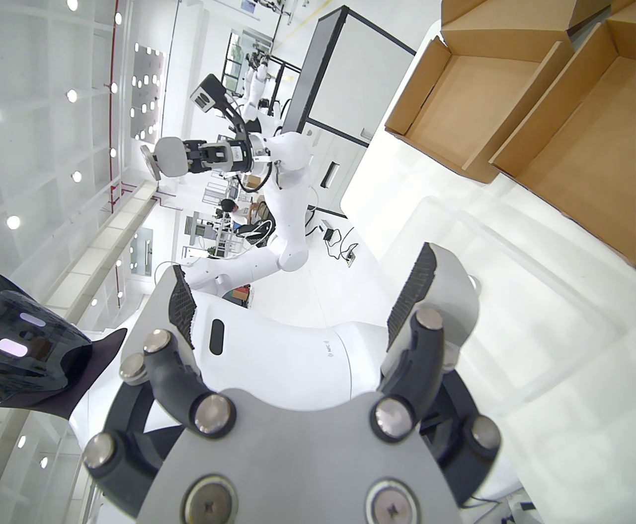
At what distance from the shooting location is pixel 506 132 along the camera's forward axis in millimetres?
333

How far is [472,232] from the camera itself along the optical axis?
41.0 centimetres

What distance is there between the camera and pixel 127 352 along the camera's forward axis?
77 mm

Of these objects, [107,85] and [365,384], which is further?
[107,85]

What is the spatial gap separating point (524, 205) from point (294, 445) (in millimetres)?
462

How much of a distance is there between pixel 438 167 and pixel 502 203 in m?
0.175

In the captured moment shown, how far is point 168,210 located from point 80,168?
1504 millimetres

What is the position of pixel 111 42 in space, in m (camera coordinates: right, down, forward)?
(-3.009, -3.370, 3.435)

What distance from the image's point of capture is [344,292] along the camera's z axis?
214.7cm

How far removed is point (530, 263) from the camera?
12.44 inches

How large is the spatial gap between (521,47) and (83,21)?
4.965 m

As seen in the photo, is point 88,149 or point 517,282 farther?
point 88,149

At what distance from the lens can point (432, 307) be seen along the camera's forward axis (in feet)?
0.256

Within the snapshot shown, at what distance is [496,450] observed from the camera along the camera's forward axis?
55 millimetres

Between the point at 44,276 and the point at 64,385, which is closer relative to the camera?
the point at 64,385

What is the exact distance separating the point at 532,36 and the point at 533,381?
0.500 metres

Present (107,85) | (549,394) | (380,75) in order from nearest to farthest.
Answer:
(549,394) < (380,75) < (107,85)

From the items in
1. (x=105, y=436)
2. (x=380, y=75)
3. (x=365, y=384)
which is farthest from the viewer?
(x=380, y=75)

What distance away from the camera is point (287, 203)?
1.776 feet

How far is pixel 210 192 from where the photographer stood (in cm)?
442.7

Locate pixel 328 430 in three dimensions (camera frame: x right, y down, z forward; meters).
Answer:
(0.006, 0.041, 0.054)

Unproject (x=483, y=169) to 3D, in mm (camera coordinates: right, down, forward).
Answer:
(299, -141, 373)

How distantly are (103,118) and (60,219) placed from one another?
1830 millimetres
